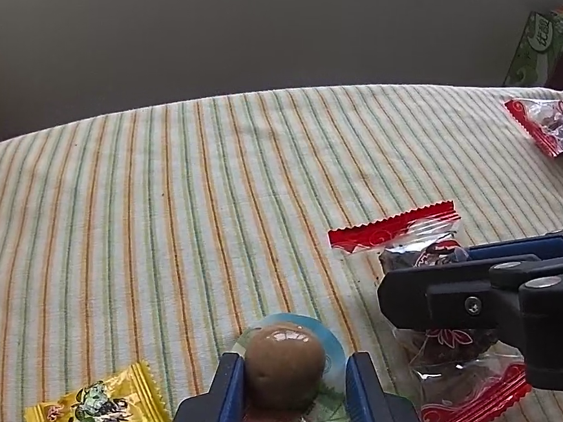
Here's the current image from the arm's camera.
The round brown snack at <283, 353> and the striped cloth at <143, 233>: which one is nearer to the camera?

the round brown snack

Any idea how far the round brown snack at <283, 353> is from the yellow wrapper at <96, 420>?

62 mm

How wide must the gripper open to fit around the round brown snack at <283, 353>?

23 mm

